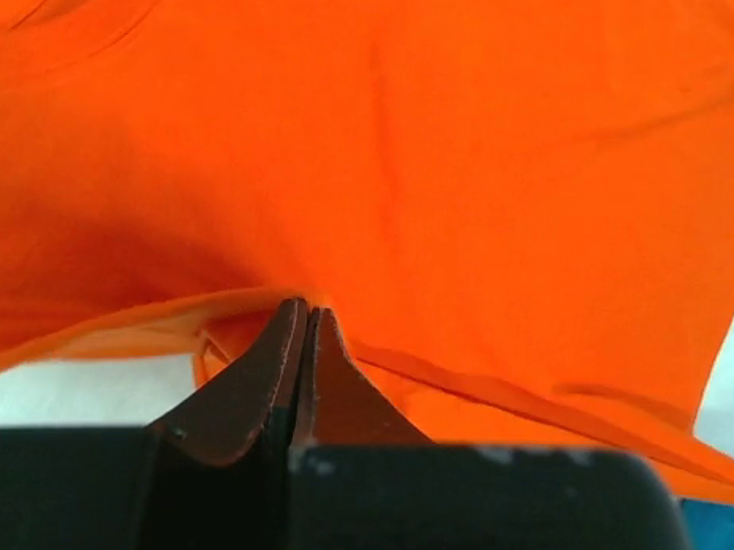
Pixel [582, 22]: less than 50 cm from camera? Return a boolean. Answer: true
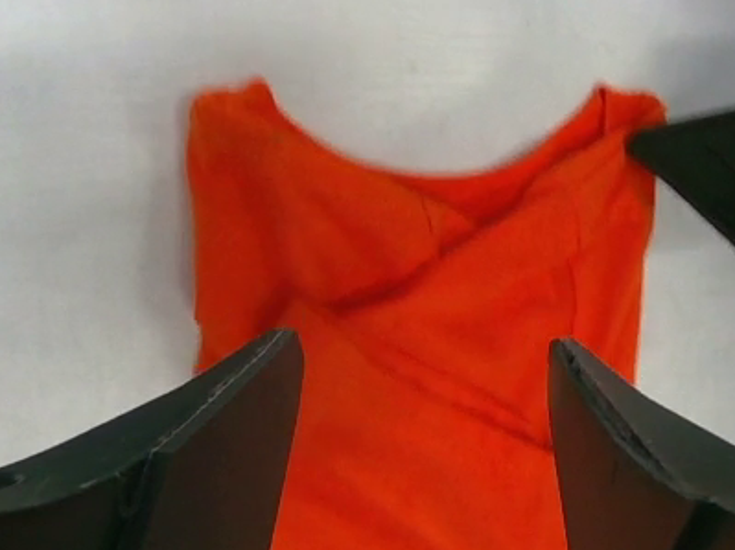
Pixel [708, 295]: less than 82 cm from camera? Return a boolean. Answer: true
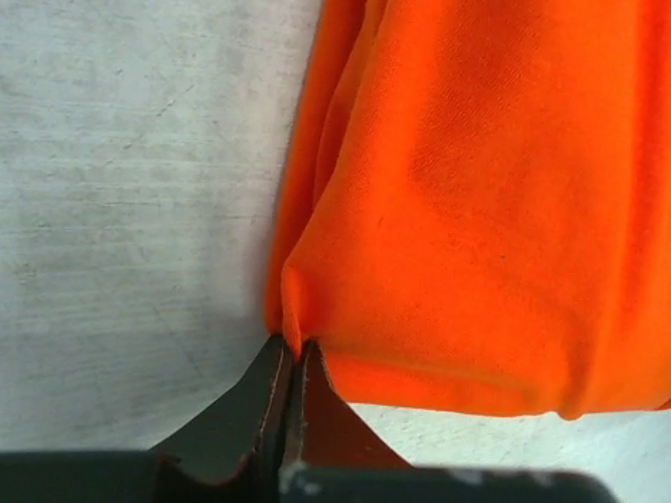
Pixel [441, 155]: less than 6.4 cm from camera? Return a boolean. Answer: false
